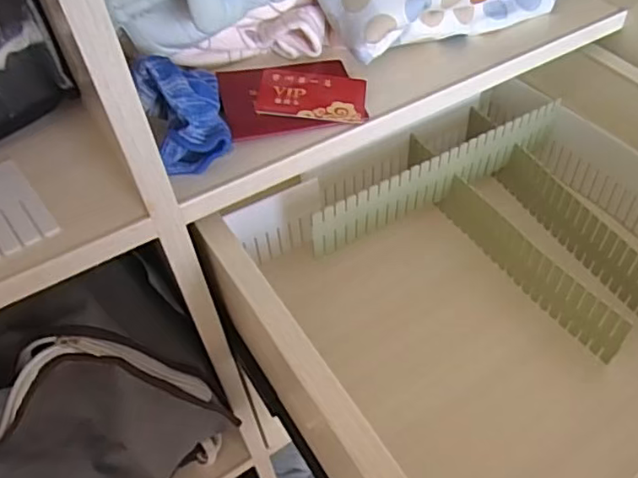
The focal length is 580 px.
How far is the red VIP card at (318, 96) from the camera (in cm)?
47.0
